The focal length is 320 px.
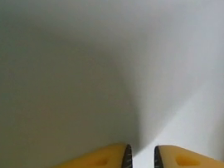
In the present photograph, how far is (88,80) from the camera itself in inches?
3.05

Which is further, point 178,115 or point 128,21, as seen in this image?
point 178,115

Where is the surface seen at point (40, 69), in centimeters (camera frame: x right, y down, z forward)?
(-1.5, -0.3, 6.9)

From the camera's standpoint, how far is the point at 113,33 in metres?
0.08

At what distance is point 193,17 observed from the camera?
0.09 meters

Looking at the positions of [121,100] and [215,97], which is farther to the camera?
[215,97]

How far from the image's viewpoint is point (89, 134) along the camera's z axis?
8.6 centimetres

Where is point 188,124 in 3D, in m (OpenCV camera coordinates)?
(0.026, 0.013, 0.111)

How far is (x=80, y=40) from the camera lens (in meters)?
0.07

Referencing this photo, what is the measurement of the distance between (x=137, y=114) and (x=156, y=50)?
0.76 inches

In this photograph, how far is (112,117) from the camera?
88mm

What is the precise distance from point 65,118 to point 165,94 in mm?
32

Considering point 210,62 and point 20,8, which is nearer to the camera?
point 20,8

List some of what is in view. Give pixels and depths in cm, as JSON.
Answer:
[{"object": "paper", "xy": [76, 6], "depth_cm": 6.7}]

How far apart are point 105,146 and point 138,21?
0.04 m

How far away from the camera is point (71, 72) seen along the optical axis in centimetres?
7.4

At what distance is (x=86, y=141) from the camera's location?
0.283 feet
